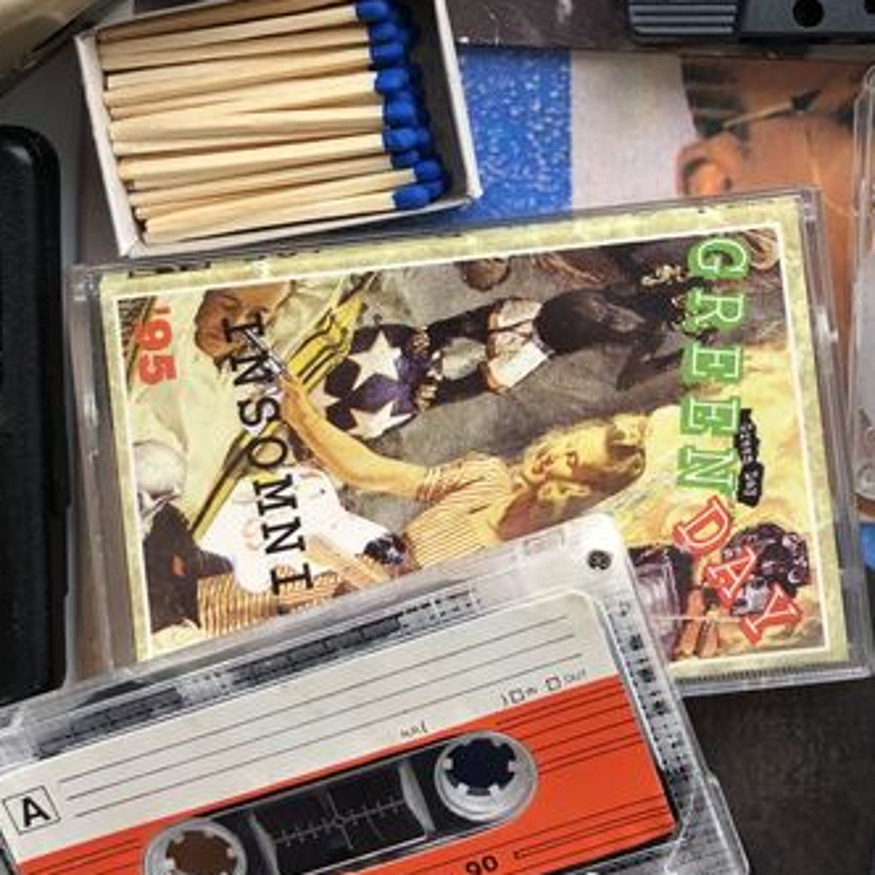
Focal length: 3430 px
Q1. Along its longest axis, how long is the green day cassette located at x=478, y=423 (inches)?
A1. 4.3

